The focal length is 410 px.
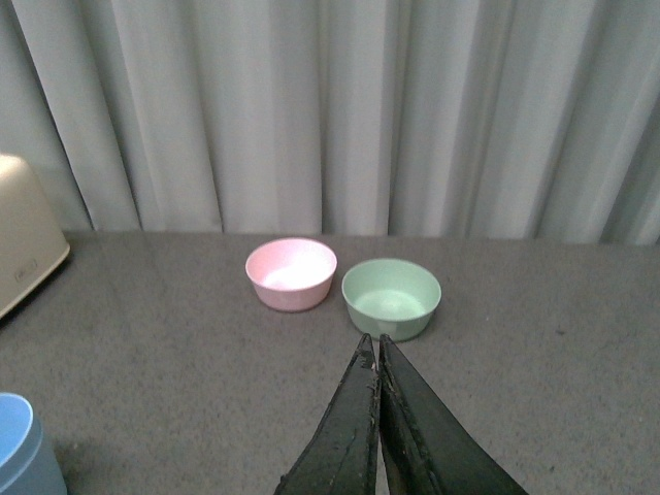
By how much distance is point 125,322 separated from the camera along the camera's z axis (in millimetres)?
515

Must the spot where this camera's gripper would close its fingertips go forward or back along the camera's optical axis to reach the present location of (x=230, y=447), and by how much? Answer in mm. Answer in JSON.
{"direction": "forward", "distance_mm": 272}

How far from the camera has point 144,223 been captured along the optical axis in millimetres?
723

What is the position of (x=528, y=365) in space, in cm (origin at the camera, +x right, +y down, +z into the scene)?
(22.0, 12.6, 45.3)

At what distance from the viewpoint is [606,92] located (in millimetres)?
594

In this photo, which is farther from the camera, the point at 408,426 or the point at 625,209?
the point at 625,209

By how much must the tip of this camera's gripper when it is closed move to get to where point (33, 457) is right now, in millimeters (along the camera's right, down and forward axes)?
(-214, 120, 182)

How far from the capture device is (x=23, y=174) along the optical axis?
0.54 meters

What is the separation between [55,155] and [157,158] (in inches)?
6.52

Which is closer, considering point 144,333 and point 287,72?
point 144,333

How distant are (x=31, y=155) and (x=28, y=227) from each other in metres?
0.17

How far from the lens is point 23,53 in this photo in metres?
0.57

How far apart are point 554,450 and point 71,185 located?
759 mm

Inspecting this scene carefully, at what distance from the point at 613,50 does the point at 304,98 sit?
436mm

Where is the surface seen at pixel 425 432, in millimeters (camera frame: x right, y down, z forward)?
(16, 30, 68)

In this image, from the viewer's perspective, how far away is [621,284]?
581mm

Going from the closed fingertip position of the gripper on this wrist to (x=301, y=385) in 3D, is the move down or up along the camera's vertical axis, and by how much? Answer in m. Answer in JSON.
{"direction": "down", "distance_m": 0.117}

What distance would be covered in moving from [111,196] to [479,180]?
613 millimetres

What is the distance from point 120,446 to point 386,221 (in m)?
0.49

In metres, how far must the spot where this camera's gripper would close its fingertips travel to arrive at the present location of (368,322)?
0.38

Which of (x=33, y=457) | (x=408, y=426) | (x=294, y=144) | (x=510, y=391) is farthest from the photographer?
(x=294, y=144)

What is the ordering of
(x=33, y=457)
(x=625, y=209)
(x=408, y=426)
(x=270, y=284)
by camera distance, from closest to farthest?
(x=408, y=426) → (x=33, y=457) → (x=270, y=284) → (x=625, y=209)

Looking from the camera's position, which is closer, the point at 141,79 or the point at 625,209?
the point at 141,79

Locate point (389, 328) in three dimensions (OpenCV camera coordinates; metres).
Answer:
(0.066, 0.086, 0.464)

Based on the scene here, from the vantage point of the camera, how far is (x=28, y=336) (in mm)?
495

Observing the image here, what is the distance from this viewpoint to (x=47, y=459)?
303 mm

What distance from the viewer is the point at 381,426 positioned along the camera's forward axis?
8.6 cm
